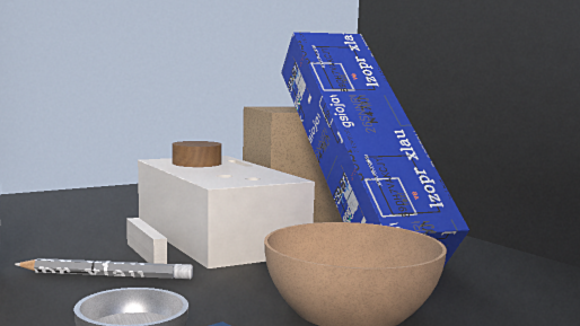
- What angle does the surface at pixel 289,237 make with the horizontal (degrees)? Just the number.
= 84
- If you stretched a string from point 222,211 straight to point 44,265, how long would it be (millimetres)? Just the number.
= 127
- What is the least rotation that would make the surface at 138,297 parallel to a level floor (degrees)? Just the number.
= 84
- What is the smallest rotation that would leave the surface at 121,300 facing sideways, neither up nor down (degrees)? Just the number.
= 9
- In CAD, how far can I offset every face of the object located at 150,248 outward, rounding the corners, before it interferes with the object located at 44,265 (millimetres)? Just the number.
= 16
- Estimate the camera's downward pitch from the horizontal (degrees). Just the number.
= 8
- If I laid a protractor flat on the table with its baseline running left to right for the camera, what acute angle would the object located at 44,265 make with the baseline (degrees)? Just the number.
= 2
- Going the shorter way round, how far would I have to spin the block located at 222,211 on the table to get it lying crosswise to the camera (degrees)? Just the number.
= 60
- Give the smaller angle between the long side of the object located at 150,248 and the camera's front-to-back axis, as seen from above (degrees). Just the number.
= 29
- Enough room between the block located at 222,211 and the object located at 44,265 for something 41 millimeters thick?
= No
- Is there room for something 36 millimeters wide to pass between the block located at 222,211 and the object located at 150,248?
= No
